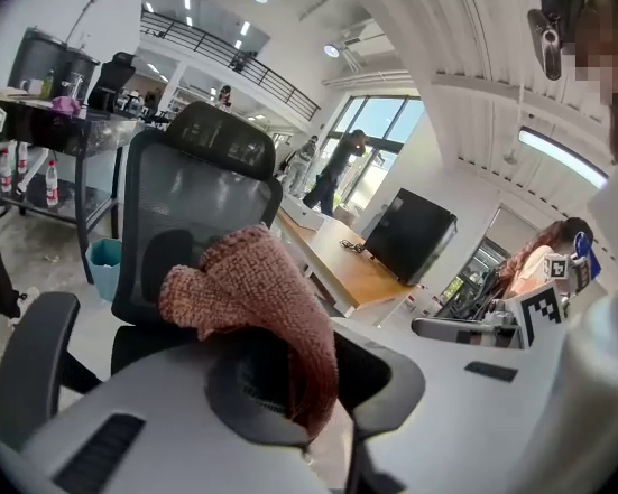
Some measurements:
<question>Tell me which of the point at x=340, y=123 and the cloth located at x=268, y=286 sits nearer to the lens.</question>
<answer>The cloth located at x=268, y=286.</answer>
<question>Is the point at x=274, y=86 set back farther from the camera than the point at x=294, y=341? True or false?</question>
<answer>True.</answer>
<question>dist the cloth located at x=268, y=286 to the point at x=294, y=341 (feet)?</question>
<answer>Roughly 0.1 ft.</answer>
<question>Distance of the point at x=376, y=127 from the lens (feet)?</question>
<answer>Roughly 13.8 ft.</answer>
<question>Distance, the point at x=398, y=155 to the point at x=429, y=122 (feet)?</question>
<answer>Roughly 3.7 ft.</answer>
